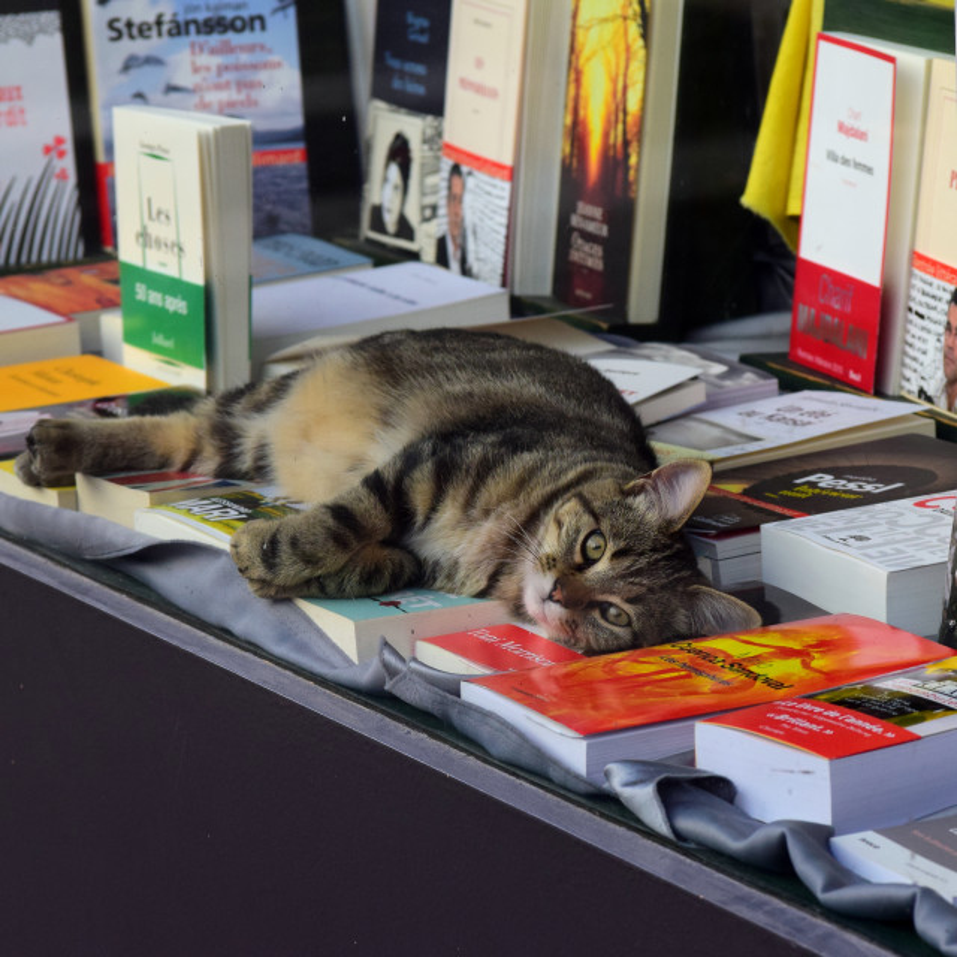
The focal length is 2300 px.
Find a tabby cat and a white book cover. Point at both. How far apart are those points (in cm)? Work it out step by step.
Tabby cat: pixel (441, 485), depth ≈ 103.3 cm
White book cover: pixel (772, 422), depth ≈ 114.4 cm
Offset in the image plane ≈ 16.6 cm
Depth offset = 114.4 - 103.3 = 11.1 cm
Straight-line distance = √(offset in the image plane² + depth offset²) = √(16.6² + 11.1²) = 20.0 cm
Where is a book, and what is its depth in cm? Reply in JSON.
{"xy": [687, 687], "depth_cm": 85.1}
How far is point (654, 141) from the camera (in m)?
1.28
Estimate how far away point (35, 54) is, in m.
1.38
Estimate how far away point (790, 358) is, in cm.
125.7
